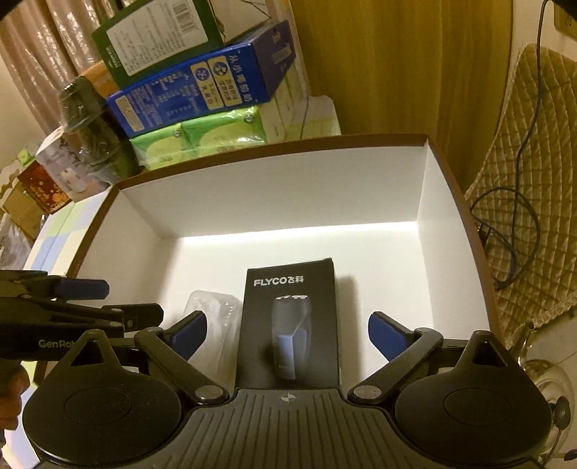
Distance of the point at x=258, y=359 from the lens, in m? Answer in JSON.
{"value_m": 0.186}
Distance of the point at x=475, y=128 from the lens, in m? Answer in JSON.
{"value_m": 0.504}
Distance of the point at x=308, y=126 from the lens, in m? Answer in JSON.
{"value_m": 0.423}
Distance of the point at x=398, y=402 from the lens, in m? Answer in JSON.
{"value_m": 0.051}
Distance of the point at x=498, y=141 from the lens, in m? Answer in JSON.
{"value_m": 0.417}
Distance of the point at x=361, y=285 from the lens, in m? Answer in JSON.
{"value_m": 0.246}
